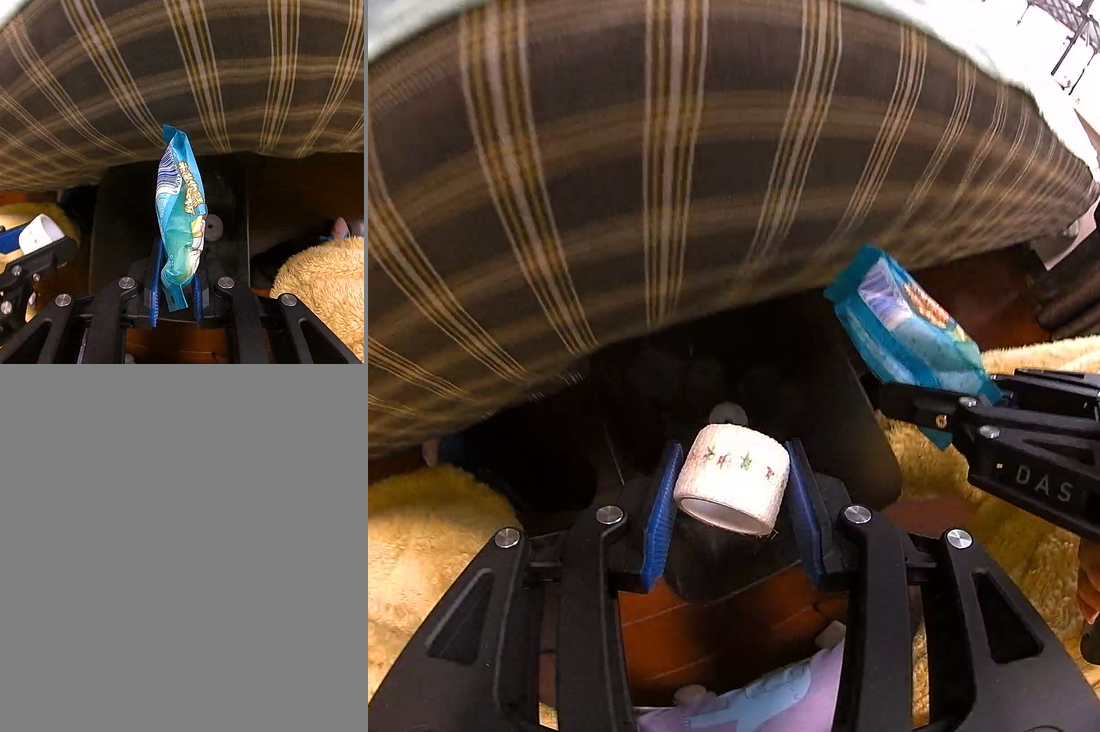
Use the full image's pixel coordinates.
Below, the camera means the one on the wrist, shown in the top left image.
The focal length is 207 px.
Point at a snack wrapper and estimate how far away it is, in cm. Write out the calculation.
Pixel: (181, 208)
Edges: (157, 218), (206, 217)
Apparent span = √((206 - 157)² + (218 - 217)²) = 49 px
Physical span ≈ 2.3 cm
Distance = focal length × physical span / apparent span = 207 × 2.3 / 49 = 9.7 cm
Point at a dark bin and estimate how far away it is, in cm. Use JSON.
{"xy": [120, 215], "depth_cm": 25.7}
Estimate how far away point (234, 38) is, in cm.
6.5
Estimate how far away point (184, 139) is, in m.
0.106
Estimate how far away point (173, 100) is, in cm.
10.2
